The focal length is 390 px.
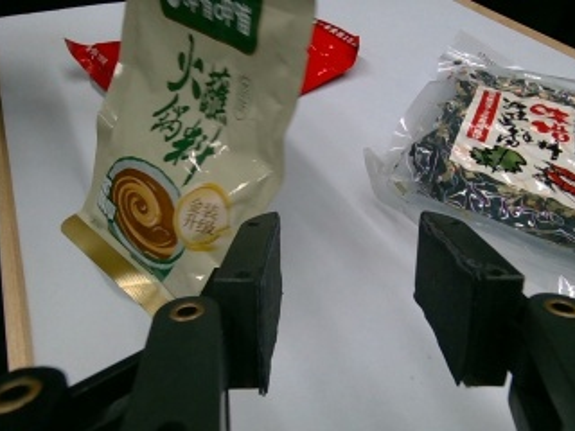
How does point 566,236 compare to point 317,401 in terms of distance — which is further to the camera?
point 566,236

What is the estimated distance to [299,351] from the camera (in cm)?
17.8

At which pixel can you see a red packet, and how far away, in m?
(331, 43), 0.360 m

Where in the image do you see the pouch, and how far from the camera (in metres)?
(180, 135), 0.181 metres

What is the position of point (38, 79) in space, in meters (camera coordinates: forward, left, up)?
(0.338, 0.206, 0.113)

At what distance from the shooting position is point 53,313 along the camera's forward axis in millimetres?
193

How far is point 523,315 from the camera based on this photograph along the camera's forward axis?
0.067 meters

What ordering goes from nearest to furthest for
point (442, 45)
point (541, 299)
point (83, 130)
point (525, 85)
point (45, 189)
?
1. point (541, 299)
2. point (45, 189)
3. point (83, 130)
4. point (525, 85)
5. point (442, 45)

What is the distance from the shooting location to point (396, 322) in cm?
18.7

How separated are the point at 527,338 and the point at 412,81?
324 mm

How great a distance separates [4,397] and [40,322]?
157 mm

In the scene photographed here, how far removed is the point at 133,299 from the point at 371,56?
30.9cm

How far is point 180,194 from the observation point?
0.178 metres

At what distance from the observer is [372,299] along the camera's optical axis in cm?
19.6

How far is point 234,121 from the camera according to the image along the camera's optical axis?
0.170m

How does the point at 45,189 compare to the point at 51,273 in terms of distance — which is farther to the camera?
the point at 45,189

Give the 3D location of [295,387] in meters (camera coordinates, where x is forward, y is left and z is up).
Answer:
(0.168, -0.004, -0.074)

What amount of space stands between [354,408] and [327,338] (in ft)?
0.106

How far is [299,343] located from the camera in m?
0.180
